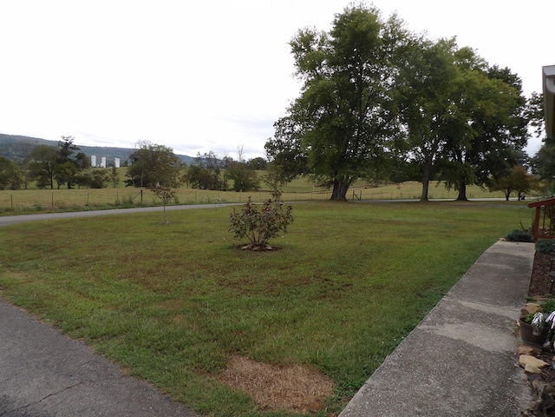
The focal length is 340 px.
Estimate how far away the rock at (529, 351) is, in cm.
288.9
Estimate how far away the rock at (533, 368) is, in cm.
255.1
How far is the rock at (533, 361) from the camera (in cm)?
267.2
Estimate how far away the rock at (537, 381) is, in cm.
240.1
